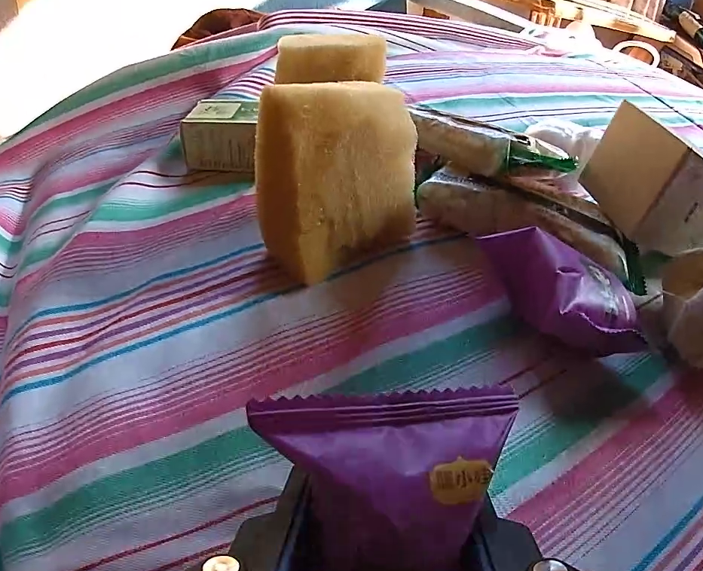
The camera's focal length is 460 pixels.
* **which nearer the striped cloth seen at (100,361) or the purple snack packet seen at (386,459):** the purple snack packet
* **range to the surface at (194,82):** 312mm
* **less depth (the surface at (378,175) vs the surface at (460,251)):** the surface at (378,175)
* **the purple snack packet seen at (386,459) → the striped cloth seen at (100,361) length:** 119mm
